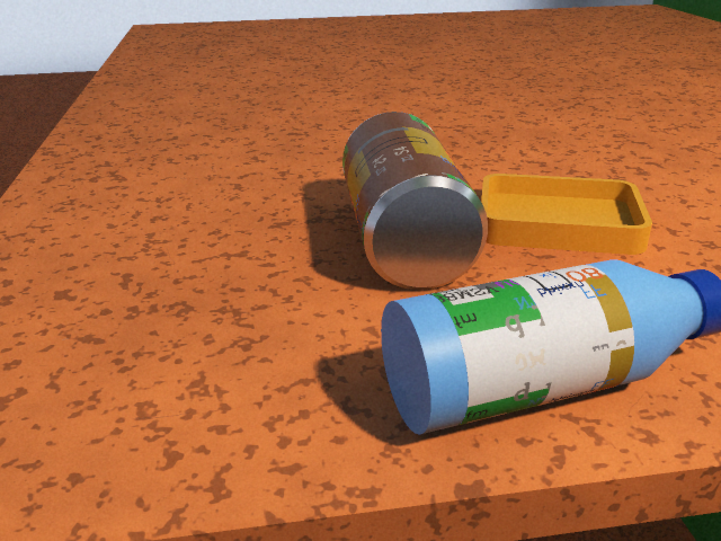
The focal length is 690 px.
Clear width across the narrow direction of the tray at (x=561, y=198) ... 7 centimeters
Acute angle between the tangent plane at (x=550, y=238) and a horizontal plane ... 90 degrees
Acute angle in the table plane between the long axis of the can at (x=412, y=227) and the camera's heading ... 6 degrees
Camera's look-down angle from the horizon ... 29 degrees
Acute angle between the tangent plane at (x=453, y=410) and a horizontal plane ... 81 degrees
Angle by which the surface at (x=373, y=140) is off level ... 32 degrees
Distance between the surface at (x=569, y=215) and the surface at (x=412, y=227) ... 15 centimeters
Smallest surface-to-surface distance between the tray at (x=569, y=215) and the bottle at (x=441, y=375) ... 8 centimeters
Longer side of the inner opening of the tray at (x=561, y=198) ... 9 centimeters
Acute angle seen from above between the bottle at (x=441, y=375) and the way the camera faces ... 72 degrees
